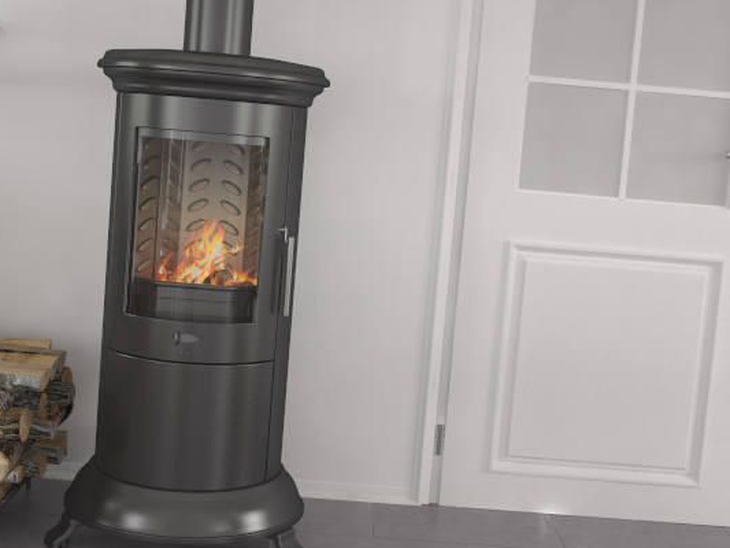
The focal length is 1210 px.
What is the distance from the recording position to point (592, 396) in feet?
11.2

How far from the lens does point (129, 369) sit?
9.29 ft

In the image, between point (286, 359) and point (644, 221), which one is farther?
point (644, 221)

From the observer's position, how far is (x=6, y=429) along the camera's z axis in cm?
279

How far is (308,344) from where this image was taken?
340 centimetres

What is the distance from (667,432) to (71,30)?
6.54 ft

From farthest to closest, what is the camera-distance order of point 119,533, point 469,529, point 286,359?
point 469,529 → point 286,359 → point 119,533

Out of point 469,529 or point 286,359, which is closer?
point 286,359

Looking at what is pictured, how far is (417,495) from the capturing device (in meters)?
3.44

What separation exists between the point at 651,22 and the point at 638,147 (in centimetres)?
34

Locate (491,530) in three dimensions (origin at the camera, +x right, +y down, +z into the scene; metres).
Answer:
(0.34, 0.69, 3.27)

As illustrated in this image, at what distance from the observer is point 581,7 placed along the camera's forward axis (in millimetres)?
3319

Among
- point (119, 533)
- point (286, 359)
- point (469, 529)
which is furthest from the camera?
point (469, 529)

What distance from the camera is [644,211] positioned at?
11.1ft

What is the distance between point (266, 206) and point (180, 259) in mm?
233

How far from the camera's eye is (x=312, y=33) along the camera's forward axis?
3.30 metres

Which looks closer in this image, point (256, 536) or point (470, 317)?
point (256, 536)

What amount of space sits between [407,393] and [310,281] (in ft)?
1.37

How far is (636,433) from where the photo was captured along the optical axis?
344 cm

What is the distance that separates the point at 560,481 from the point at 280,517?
931 millimetres

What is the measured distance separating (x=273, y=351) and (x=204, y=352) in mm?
184

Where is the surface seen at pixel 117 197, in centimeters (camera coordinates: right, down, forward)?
(-58, -18, 285)

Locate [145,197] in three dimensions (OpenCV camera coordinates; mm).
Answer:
(-500, -174, 2776)
